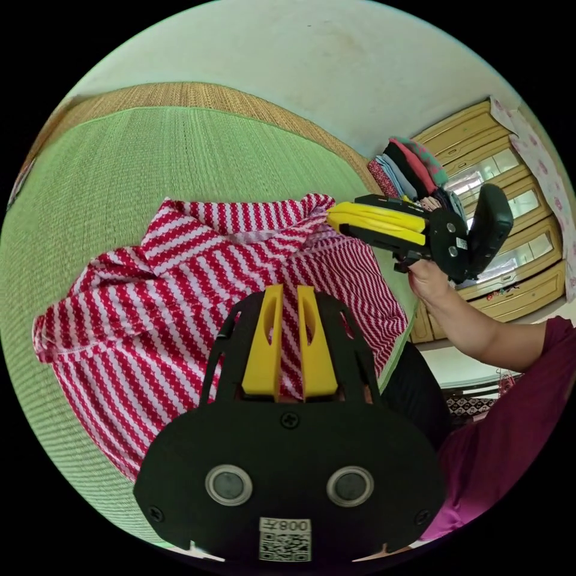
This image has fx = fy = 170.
What is the depth value of the spot at (350, 380)?
Answer:
The z-distance from the camera to the spot at (350, 380) is 6.4 cm.
As seen in the photo, which lies farther from the camera: the spot at (335, 266) or the spot at (162, 407)?
Answer:
Of the spot at (335, 266) and the spot at (162, 407), the one farther from the camera is the spot at (335, 266).
What's the z-distance of the spot at (384, 315) from the camera?
Answer:
Looking through the camera, the spot at (384, 315) is about 39.9 cm away.
